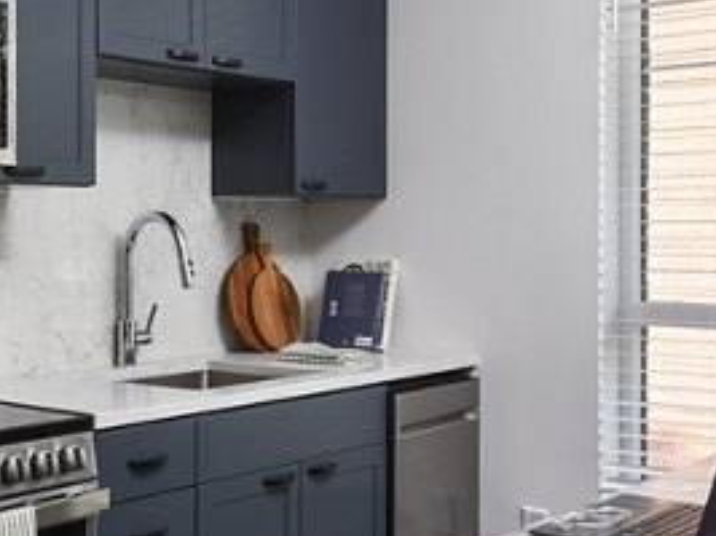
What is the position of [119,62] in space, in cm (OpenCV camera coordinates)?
(-61, -53, 318)

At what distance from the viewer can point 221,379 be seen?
3.61m

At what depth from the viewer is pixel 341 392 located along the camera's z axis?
3361 millimetres

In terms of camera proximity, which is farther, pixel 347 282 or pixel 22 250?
pixel 347 282

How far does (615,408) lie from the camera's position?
12.3 ft

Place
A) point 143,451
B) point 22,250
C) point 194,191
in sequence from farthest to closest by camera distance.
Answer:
1. point 194,191
2. point 22,250
3. point 143,451

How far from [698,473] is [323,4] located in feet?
6.05

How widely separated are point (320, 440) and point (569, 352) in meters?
0.89

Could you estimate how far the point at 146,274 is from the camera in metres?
3.62

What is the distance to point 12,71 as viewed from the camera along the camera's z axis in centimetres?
267

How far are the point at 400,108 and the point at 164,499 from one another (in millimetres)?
1758

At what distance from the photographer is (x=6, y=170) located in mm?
2776

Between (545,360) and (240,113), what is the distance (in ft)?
3.85

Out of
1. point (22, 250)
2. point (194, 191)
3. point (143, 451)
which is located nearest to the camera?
point (143, 451)

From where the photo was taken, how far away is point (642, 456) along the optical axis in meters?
3.71

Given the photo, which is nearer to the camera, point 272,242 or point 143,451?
point 143,451

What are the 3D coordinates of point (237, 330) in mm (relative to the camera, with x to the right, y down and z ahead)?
(-382, 199, 3961)

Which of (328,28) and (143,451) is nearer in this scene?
(143,451)

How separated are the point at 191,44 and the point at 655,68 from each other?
1324 mm

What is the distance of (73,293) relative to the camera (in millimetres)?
3378

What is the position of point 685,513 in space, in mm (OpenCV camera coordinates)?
(546, 414, 2213)

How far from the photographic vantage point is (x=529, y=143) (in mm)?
3843

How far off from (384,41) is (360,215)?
57cm
